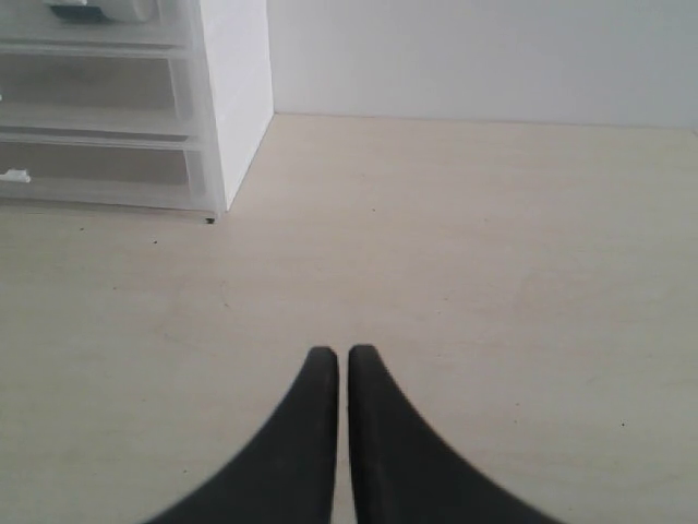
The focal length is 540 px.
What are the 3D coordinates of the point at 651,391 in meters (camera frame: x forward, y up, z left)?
(0.332, -0.093, -0.186)

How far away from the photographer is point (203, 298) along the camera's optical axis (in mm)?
394

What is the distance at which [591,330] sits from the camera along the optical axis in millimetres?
374

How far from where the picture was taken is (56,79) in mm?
418

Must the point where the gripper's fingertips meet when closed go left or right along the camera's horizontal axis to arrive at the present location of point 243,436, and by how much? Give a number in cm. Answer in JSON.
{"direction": "left", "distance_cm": 5.7}

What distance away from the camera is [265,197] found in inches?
20.16

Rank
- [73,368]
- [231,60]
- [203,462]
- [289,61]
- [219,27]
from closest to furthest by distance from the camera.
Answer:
[203,462] < [73,368] < [219,27] < [231,60] < [289,61]

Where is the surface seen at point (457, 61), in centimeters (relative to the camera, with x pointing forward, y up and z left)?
(61.9, 20.4, -12.6)

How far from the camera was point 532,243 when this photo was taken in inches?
17.96

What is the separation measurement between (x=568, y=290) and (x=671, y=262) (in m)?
0.102

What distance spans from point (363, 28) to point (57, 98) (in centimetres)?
33.0

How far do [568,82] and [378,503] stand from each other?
25.58 inches

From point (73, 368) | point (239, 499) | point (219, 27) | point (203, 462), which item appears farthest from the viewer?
point (219, 27)

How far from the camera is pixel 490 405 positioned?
0.321 m

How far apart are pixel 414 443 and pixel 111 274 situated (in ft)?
1.268

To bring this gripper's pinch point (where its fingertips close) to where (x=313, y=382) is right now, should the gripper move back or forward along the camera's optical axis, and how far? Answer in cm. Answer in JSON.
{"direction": "back", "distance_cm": 2.4}

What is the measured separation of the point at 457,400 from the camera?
324 mm

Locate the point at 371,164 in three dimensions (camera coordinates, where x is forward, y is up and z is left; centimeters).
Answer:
(56.8, 8.0, -2.5)

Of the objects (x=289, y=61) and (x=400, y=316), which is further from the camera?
(x=289, y=61)

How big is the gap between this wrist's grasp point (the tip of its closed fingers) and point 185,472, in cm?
20.5

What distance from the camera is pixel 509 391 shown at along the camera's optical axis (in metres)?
0.330

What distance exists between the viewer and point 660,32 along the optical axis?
0.583 meters

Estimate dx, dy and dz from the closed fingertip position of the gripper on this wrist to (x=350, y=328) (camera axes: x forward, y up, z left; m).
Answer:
(0.251, -0.029, -0.003)

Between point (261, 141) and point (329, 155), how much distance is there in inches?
3.33

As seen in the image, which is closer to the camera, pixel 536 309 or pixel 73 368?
pixel 73 368

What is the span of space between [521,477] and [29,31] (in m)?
0.446
